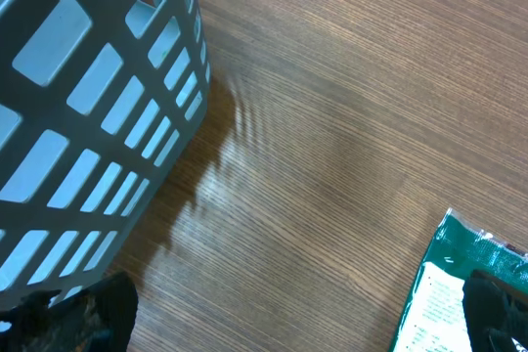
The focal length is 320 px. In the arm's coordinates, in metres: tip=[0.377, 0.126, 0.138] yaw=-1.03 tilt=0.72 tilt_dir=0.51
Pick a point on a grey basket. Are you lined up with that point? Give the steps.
Grey basket: pixel (100, 65)
Where the gripper would land, going straight down: (294, 272)
Error right in the picture: about -0.075 m
Error up in the picture: about 0.078 m
Picture right, in the arm's axes = (cos(yaw), sin(yaw)) = (cos(-1.03), sin(-1.03)) = (0.515, -0.857)
Picture up, in the arm's axes = (-sin(yaw), cos(yaw)) = (0.857, 0.515)
Move = error right * picture right + error up * picture up = -0.075 * (0.515, -0.857) + 0.078 * (0.857, 0.515) = (0.028, 0.104) m
Goal = tip + move = (0.377, 0.126) + (0.028, 0.104) = (0.405, 0.230) m
Length of the move = sqrt(0.028^2 + 0.104^2) = 0.108 m
Lined up (within 0.02 m)? 0.108 >= 0.02, so no
